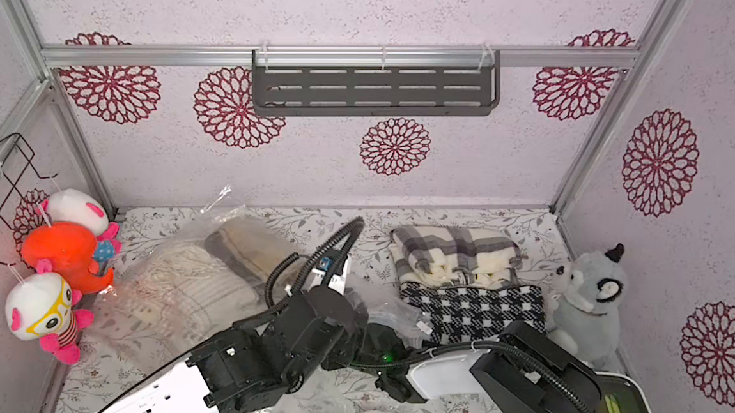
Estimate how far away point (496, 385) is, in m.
0.531
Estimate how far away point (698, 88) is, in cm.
83.7
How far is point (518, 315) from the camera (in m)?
0.960
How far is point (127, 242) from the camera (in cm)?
116.7
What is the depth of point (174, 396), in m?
0.452
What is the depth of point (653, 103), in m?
0.937
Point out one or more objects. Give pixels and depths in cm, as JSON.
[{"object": "grey cream plaid scarf", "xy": [471, 257], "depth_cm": 106.1}, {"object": "black wire basket", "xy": [2, 180], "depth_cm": 80.6}, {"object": "red orange plush toy", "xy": [69, 247], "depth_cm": 90.1}, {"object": "white plush doll with glasses", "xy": [38, 307], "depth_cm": 80.1}]
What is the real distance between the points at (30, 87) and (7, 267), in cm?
39.8
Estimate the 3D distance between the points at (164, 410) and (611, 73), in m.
1.082
